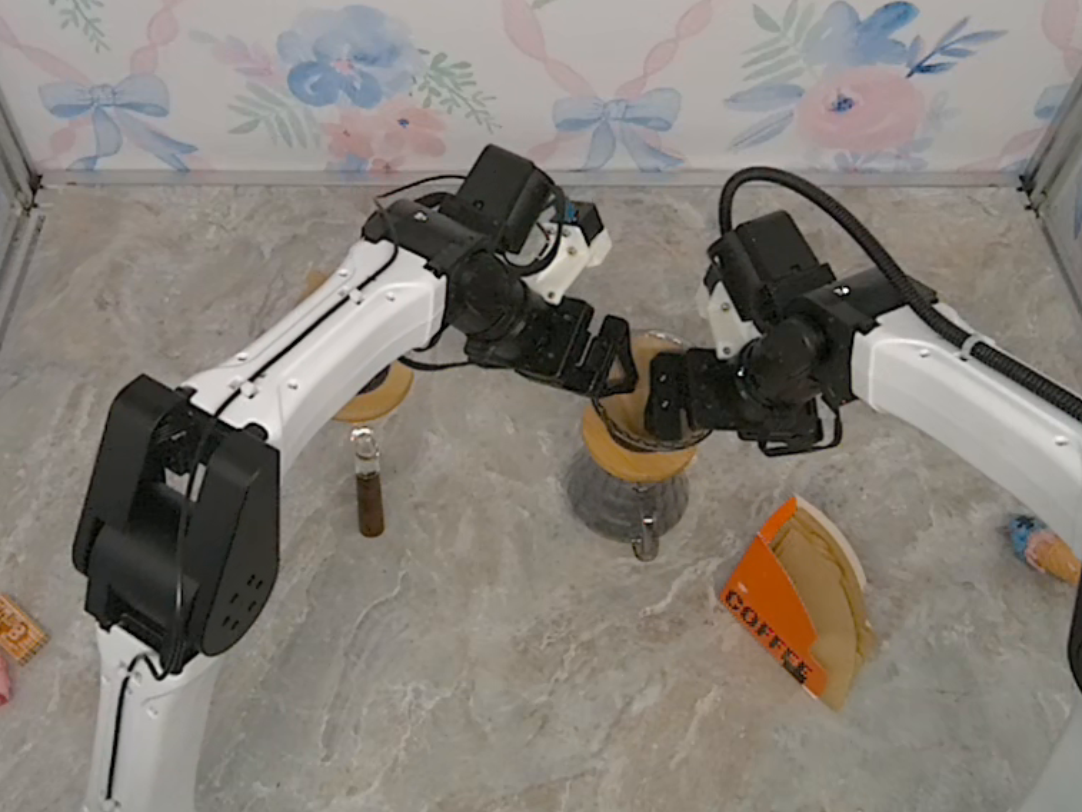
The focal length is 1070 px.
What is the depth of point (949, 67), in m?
1.18
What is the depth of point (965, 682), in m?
0.88
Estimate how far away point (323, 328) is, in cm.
60.6
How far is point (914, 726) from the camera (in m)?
0.86
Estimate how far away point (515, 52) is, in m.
1.16
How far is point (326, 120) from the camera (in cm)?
122.7
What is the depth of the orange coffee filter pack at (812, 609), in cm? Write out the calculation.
True size: about 10.8 cm
Edges: (766, 655), (858, 563)
Size in pixels = sqrt((858 - 766)^2 + (655 - 563)^2) = 130 px
Depth = focal length * true size / size in pixels = 1070 * 10.8 / 130 = 88.9 cm
